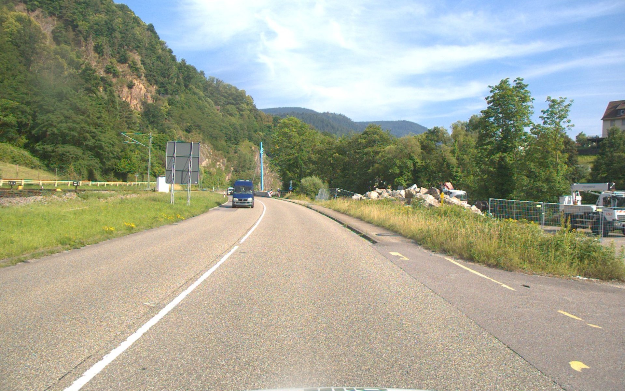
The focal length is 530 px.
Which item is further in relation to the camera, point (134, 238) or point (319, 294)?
point (134, 238)

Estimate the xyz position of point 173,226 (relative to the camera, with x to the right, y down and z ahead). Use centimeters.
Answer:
(-652, 147, 2389)

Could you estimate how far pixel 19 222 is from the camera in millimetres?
16960

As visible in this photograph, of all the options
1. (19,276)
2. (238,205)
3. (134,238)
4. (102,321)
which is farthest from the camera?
(238,205)

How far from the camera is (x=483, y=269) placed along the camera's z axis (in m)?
11.7

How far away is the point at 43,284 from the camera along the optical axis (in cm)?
885

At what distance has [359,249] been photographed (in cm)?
1457

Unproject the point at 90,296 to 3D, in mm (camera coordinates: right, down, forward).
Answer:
(-3387, 1486, 7857)

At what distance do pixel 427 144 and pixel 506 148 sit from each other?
2086cm

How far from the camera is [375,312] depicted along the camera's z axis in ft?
22.7

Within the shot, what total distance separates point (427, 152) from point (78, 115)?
5202 centimetres

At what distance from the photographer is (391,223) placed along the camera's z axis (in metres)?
21.7

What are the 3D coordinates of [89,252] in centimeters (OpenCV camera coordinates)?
(-581, 146, 1336)

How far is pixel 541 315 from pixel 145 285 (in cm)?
614

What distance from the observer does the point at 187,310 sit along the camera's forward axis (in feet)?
22.4

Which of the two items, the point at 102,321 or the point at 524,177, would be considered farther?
the point at 524,177

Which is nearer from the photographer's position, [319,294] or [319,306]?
[319,306]

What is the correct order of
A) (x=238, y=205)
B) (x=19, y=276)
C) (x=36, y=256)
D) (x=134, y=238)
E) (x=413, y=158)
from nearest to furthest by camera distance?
(x=19, y=276) → (x=36, y=256) → (x=134, y=238) → (x=238, y=205) → (x=413, y=158)

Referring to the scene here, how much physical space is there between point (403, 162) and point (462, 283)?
65.6 meters

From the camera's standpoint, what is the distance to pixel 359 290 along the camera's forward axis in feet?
27.8

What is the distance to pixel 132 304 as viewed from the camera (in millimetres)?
7323

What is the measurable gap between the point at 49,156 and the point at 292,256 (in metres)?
78.3

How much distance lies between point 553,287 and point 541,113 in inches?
1791
